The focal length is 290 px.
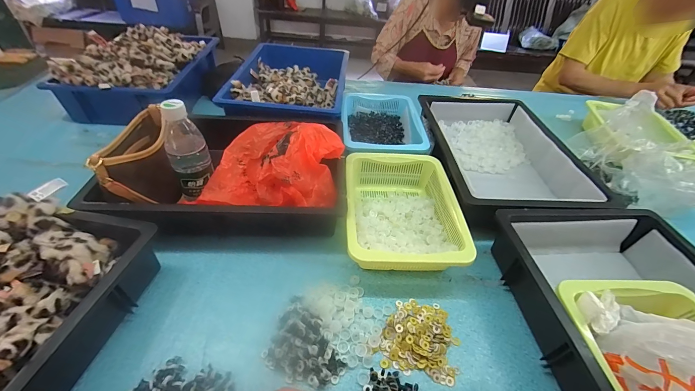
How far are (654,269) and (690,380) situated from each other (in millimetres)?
302

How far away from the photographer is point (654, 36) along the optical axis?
1.210m

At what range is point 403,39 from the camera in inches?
51.05

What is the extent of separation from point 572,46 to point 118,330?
175.6 cm

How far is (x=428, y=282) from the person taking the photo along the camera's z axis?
50.8 centimetres

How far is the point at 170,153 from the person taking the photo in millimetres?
478

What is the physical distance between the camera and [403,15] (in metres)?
1.239

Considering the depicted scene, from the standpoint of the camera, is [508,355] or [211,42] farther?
[211,42]

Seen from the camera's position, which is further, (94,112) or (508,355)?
(94,112)

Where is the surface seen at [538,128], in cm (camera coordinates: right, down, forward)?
(50.2, -17.7, 76.8)

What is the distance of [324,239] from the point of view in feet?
1.841

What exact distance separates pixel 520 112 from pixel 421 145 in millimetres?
377

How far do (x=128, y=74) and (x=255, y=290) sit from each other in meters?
0.735

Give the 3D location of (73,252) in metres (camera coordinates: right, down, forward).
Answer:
(-0.372, 0.078, 0.397)

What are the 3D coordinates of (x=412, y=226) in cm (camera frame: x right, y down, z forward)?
(12.9, 6.1, 57.8)

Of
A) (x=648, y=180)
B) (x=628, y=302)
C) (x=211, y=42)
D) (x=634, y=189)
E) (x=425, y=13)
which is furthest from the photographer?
(x=425, y=13)

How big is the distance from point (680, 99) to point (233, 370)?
1.663 meters

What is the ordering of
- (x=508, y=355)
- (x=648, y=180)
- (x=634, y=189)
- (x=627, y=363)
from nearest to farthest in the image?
(x=627, y=363) → (x=508, y=355) → (x=648, y=180) → (x=634, y=189)

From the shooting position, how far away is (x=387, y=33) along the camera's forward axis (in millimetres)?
1299

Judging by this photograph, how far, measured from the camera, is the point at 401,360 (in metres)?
0.409

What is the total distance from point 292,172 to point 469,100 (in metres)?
0.697

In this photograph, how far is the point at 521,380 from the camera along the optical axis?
1.334 ft

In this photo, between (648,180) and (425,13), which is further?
(425,13)
